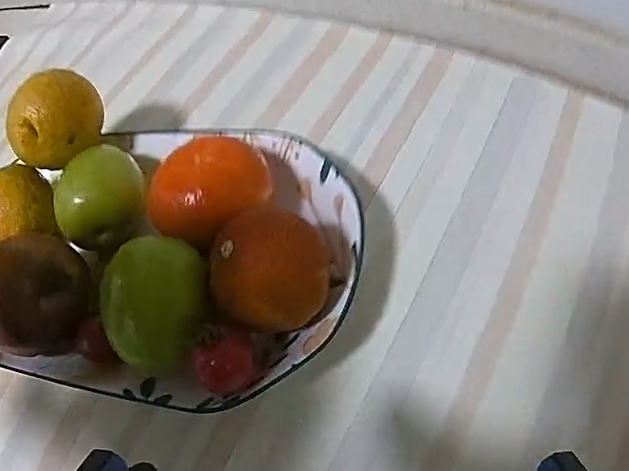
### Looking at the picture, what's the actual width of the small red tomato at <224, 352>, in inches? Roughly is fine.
My estimate is 1 in.

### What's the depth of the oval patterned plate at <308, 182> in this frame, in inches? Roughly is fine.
It's 11 in away.

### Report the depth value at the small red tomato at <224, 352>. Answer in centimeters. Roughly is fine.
Depth: 21 cm.

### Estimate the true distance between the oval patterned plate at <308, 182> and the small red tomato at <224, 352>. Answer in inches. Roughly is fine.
It's about 4 in.

